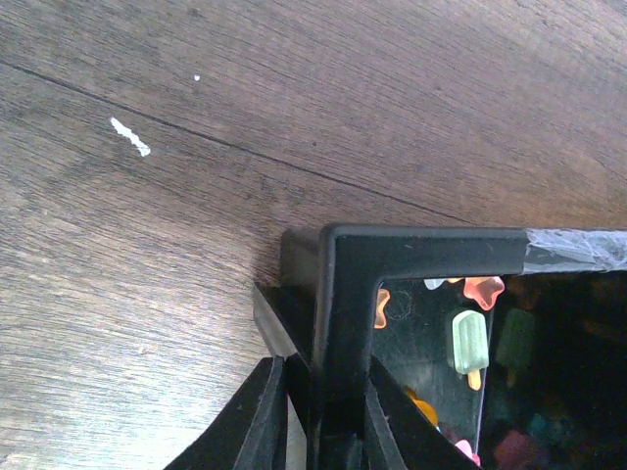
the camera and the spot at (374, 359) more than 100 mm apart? no
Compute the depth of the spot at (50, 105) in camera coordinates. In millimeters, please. ~115 mm
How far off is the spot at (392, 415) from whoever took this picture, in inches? ~2.5 in
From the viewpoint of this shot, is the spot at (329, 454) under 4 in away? yes
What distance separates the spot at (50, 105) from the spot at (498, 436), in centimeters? ~20.9 cm
